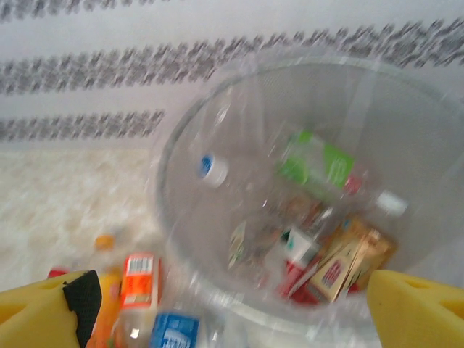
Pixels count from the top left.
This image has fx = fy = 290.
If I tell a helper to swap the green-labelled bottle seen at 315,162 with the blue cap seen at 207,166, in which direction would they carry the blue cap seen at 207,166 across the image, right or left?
right
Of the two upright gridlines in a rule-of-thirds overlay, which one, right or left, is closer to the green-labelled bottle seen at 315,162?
right
